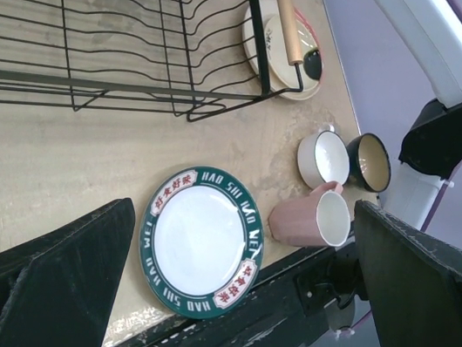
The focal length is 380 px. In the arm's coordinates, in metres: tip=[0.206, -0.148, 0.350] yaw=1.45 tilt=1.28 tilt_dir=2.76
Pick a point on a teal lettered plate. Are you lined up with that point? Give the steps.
Teal lettered plate: pixel (200, 245)
Where the gripper would land if it went straight down: (33, 247)
Gap right in the image ≈ 0.204 m
Gap up in the image ≈ 0.016 m
Image right, in the arm's axes = (cos(yaw), sin(yaw)) = (cos(1.45), sin(1.45)) = (0.121, 0.993)
Image up, in the arm's axes = (-sin(yaw), cos(yaw)) = (-0.993, 0.121)
Move = gap right · image right + gap up · image up = 0.204 · (0.121, 0.993) + 0.016 · (-0.993, 0.121) = (0.009, 0.205) m
Target = tip + move = (0.206, -0.148) + (0.009, 0.205) = (0.215, 0.057) m
Length of the move = √(0.009² + 0.205²) = 0.205 m
Lined up (within 0.02 m)? 0.205 ≥ 0.02, so no
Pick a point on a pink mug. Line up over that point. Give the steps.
Pink mug: pixel (309, 219)
Where the gripper would land if it went straight down: (33, 247)
Gap right in the image ≈ 0.327 m
Gap up in the image ≈ 0.055 m
Image right, in the arm's axes = (cos(yaw), sin(yaw)) = (cos(1.45), sin(1.45)) = (0.121, 0.993)
Image up, in the arm's axes = (-sin(yaw), cos(yaw)) = (-0.993, 0.121)
Move = gap right · image right + gap up · image up = 0.327 · (0.121, 0.993) + 0.055 · (-0.993, 0.121) = (-0.015, 0.331) m
Target = tip + move = (0.206, -0.148) + (-0.015, 0.331) = (0.191, 0.183) m
Length of the move = √((-0.015)² + 0.331²) = 0.331 m
Lined up before moving (within 0.02 m)? 0.331 ≥ 0.02, so no
